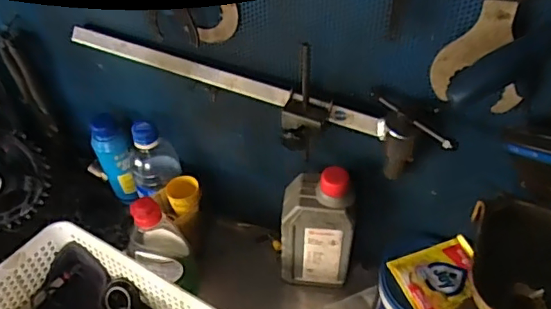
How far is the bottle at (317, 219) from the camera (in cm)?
60.7
